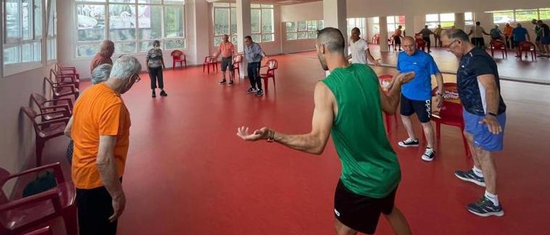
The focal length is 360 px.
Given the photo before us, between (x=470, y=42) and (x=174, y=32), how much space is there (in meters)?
15.1

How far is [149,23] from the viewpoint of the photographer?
1555cm

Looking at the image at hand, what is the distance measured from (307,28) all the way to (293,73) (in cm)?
1193

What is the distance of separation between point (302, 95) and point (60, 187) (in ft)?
21.1

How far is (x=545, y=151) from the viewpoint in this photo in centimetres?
420

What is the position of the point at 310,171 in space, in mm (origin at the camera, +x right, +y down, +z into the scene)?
(386, 589, 3874)

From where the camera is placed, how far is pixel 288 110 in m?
6.96

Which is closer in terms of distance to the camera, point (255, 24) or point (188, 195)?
point (188, 195)

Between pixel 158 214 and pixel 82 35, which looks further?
pixel 82 35

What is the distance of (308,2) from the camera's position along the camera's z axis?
1931 centimetres

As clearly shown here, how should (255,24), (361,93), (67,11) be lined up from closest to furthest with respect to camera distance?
(361,93) < (67,11) < (255,24)

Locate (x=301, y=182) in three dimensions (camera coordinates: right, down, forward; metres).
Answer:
(0.26, 0.65, 3.60)

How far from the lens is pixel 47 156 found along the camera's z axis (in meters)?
4.78

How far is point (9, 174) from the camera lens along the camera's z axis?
254cm

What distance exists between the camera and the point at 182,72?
14617 mm

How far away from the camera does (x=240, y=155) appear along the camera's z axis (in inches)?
178

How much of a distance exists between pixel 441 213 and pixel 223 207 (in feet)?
5.89

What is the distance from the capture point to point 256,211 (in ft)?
9.86

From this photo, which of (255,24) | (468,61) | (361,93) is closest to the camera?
(361,93)

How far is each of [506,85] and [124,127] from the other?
31.6ft

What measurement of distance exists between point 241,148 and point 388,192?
3.27 m

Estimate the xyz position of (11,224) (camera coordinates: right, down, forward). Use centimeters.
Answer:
(-162, 66, 220)
